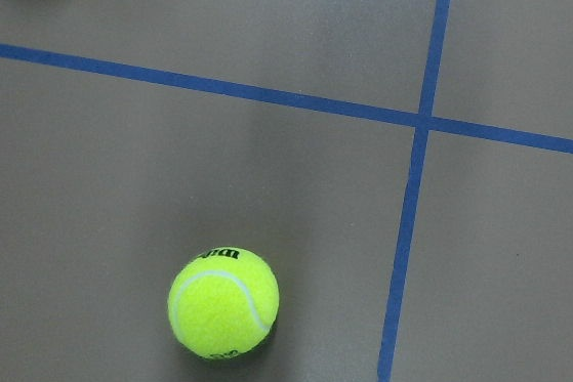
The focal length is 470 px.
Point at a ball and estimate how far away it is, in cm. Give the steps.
Location: (223, 298)
Edges: (168, 303), (278, 303)
Size in pixels = 278 - 168 = 110 px
True size ≈ 6.6 cm
Depth = focal length · true size / size in pixels = 470 · 6.6 / 110 = 28.2 cm
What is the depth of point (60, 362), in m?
0.34
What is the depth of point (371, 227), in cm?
34.4
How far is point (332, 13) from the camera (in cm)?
35.8
